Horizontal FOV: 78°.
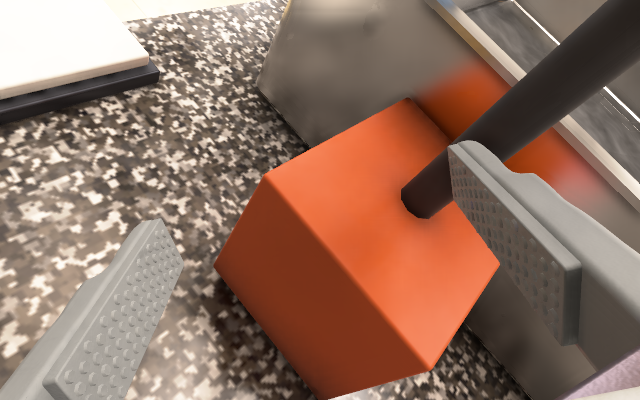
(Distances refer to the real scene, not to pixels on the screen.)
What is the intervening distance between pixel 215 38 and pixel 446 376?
1.050ft

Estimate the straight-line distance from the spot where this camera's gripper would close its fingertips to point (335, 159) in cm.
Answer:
4.5

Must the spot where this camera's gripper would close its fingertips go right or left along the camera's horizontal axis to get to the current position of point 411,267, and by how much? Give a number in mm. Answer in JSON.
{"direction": "right", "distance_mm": 44}

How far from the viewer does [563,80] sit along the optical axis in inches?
4.85

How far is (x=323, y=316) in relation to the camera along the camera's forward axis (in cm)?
18.0

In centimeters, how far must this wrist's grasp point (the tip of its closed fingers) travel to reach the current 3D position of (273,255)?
4.8

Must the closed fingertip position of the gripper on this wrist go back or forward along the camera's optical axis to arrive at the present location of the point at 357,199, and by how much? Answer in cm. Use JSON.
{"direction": "forward", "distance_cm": 3.0}

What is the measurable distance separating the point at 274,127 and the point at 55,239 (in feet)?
0.554

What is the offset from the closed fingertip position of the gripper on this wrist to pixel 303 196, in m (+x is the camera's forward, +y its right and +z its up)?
(0.018, -0.002, 0.005)

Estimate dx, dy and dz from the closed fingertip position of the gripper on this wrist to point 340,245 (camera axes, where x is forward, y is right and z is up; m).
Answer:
(0.013, 0.013, -0.015)

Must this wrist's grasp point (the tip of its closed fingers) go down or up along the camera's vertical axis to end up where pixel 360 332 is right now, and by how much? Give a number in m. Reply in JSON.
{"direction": "down", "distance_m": 0.052}

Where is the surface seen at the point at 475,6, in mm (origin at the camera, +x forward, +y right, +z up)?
(601, 235, 293)

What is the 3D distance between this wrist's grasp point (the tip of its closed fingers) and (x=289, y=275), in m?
0.049

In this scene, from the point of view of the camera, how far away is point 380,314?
0.152 m

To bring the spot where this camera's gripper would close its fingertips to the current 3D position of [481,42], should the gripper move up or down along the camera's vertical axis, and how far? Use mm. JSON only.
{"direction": "up", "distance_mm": 79}

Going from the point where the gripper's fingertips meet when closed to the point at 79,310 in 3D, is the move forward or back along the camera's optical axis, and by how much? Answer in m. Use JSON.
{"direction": "back", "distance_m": 0.042}

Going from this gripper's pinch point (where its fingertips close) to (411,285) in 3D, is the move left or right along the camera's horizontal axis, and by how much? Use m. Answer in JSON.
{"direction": "right", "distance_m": 0.042}

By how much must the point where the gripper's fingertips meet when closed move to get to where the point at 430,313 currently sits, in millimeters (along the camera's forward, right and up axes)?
(15, 49, -43)

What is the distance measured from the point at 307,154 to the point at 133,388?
139 millimetres

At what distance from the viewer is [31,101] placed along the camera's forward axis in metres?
0.229
